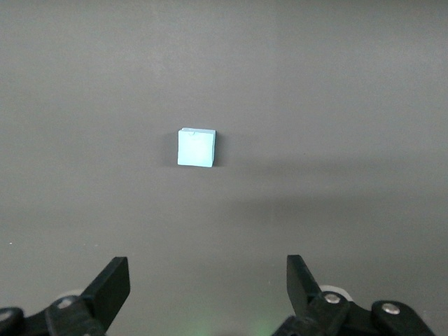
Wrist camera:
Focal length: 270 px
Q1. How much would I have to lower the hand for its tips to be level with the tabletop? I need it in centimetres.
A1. 37.9 cm

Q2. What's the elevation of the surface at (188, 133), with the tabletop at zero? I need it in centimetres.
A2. 5.5 cm

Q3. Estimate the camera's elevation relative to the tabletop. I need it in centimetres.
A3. 52.2 cm

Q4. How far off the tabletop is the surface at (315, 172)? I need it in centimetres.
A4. 0.0 cm

